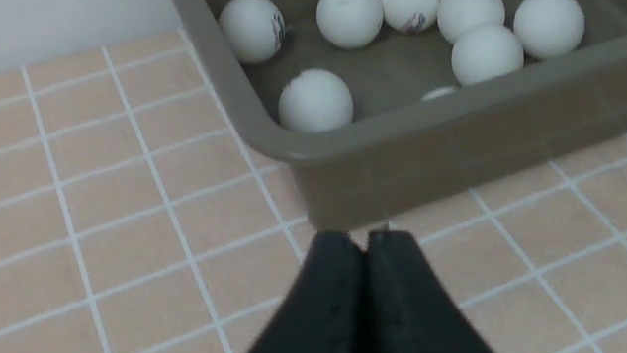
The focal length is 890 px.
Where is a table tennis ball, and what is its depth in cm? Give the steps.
Pixel: (550, 13)
Edge pixels: (520, 38), (580, 8)
Span in pixels = sqrt((580 - 520)^2 + (38 - 8)^2) = 67 px
Actual span ≈ 3.8 cm
Depth = focal length * actual span / span in pixels = 890 * 3.8 / 67 = 50.5 cm
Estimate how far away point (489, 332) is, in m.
0.394
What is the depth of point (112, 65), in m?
0.542
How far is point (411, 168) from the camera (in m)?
0.410
